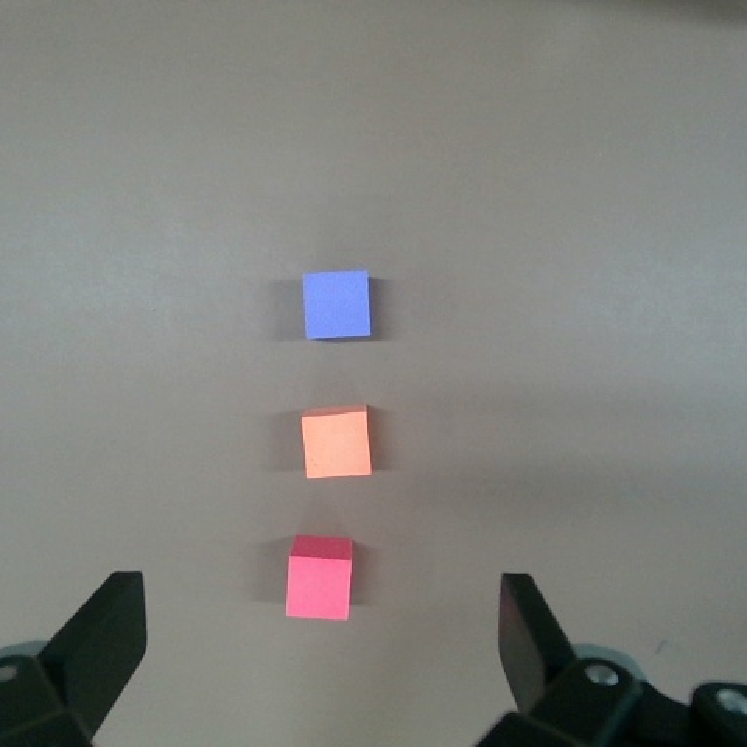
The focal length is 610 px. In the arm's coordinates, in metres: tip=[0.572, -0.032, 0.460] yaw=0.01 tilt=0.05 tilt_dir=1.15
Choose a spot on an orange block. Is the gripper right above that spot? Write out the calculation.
Orange block: pixel (335, 431)
Spot straight below the gripper: (341, 427)
Gap right in the image ≈ -0.006 m
Gap up in the image ≈ -0.004 m
Image right, in the arm's axes = (cos(yaw), sin(yaw)) = (cos(0.01), sin(0.01)) = (1.000, 0.010)
Image up, in the arm's axes = (-sin(yaw), cos(yaw)) = (-0.010, 1.000)
Move = gap right * image right + gap up * image up = -0.006 * (1.000, 0.010) + (-0.004) * (-0.010, 1.000) = (-0.006, -0.004) m
Target = tip + move = (0.572, -0.032) + (-0.006, -0.004) = (0.566, -0.036) m
Length of the move = sqrt((-0.006)^2 + (-0.004)^2) = 0.007 m
Lined up (within 0.02 m)? 0.007 < 0.02, so yes
